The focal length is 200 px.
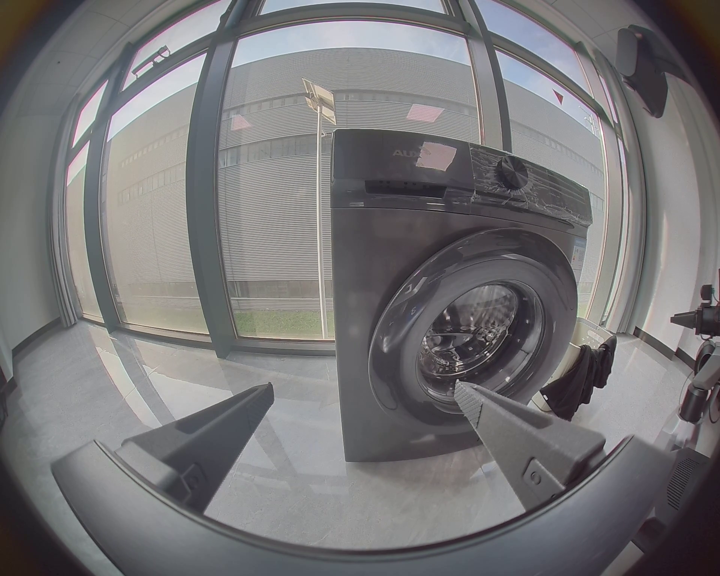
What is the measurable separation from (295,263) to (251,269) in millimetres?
252

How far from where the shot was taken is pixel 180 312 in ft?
3.283

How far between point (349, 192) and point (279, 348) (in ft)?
3.279

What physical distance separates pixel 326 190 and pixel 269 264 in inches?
18.30

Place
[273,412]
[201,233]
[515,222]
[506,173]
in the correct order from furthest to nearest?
[201,233]
[273,412]
[515,222]
[506,173]

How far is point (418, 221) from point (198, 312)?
1346mm

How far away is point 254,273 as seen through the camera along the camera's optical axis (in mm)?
954

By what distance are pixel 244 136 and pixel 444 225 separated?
1076 millimetres

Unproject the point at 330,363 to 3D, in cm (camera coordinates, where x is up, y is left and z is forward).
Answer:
(-39.8, 15.5, 97.6)

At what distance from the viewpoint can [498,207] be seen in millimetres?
255

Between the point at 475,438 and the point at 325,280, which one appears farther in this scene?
the point at 325,280

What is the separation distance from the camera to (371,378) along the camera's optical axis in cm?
31.6

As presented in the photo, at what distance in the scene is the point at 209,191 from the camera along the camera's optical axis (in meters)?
0.768

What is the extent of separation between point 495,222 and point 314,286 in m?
0.852

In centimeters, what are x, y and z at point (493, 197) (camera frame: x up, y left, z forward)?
(14.2, -20.9, 24.9)

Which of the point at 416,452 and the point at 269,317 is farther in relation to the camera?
the point at 269,317

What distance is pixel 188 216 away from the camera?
70.7 centimetres

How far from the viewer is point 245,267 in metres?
0.943

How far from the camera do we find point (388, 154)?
0.775ft

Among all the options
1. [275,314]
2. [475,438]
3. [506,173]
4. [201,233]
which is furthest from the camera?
[275,314]

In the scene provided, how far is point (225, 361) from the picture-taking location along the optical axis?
3.031ft

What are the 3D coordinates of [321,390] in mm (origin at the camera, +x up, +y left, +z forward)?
(-455, 171, 798)

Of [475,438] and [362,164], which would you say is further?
[475,438]
